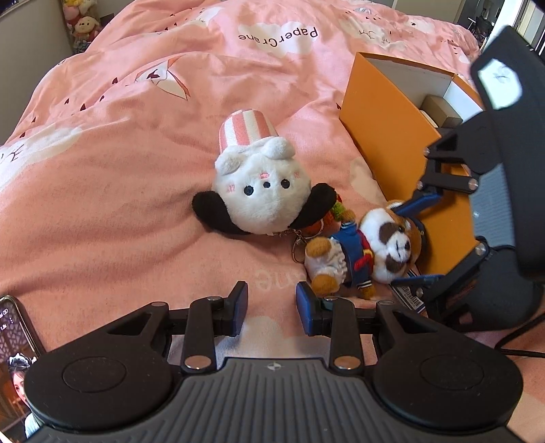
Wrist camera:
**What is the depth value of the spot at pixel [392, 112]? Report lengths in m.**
about 0.23 metres

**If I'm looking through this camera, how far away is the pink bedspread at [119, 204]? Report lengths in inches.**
about 6 inches

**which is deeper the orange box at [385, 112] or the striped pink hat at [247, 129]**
the orange box

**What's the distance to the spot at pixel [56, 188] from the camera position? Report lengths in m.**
about 0.13 metres

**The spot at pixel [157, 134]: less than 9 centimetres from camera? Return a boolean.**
false

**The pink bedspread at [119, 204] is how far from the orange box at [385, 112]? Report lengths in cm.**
about 28 centimetres

